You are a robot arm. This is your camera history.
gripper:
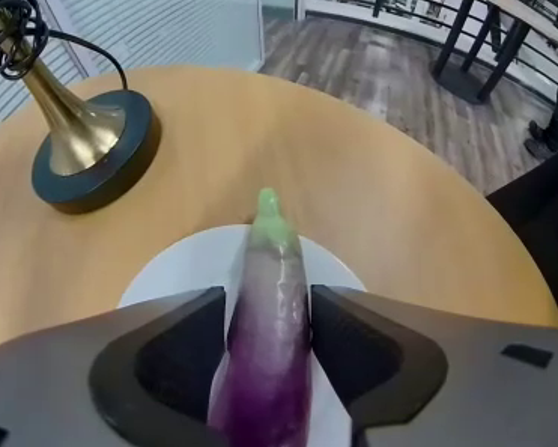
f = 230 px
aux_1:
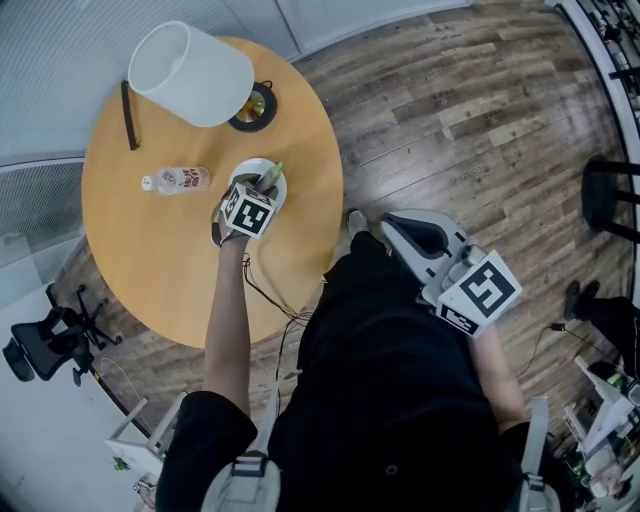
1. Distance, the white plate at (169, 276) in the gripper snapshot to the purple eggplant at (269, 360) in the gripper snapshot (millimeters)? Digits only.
76
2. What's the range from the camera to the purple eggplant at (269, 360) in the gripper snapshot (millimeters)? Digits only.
92
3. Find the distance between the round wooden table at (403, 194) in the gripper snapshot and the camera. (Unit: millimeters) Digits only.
160
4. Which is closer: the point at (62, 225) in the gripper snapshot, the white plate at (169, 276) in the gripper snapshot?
white plate at (169, 276) in the gripper snapshot
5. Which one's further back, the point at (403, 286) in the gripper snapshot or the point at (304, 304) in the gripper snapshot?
point at (403, 286) in the gripper snapshot
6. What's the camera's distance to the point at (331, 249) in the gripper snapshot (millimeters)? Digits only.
147
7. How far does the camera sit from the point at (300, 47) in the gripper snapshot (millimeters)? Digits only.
1399
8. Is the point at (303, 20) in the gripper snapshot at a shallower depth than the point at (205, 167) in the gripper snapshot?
No.
